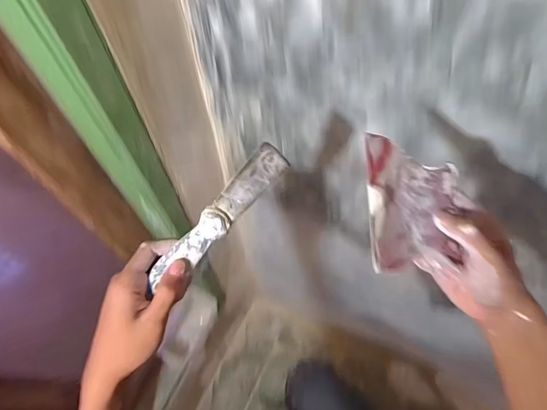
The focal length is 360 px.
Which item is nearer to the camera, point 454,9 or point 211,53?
point 454,9

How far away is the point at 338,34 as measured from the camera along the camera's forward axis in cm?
40.2

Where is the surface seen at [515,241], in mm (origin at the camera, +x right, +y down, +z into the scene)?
(383, 58, 576)

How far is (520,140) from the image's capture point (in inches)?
16.41

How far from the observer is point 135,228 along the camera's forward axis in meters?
0.69

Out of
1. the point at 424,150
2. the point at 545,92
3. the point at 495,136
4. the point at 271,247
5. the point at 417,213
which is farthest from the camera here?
the point at 271,247

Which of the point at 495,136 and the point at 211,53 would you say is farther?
the point at 211,53

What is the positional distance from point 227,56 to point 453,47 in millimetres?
285

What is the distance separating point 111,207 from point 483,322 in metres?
0.56

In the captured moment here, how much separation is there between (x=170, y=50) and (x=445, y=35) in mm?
327

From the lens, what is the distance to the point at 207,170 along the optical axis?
0.71 m

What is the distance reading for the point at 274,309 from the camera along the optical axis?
1.70 meters

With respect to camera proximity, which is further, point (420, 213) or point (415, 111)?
point (415, 111)

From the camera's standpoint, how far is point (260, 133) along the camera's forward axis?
61.8cm

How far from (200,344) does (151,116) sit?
878 millimetres

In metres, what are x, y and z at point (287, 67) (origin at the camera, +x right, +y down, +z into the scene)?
(0.019, -0.181, 0.476)

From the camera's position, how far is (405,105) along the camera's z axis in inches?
17.59

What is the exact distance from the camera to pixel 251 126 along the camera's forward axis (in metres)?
0.62

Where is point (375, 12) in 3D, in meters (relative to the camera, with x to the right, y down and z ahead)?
(0.102, -0.194, 0.365)

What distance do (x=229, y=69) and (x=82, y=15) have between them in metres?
0.22

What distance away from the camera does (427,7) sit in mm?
341

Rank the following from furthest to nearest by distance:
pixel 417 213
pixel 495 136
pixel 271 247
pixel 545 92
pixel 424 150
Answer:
pixel 271 247, pixel 424 150, pixel 495 136, pixel 545 92, pixel 417 213

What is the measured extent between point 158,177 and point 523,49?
1.577 feet
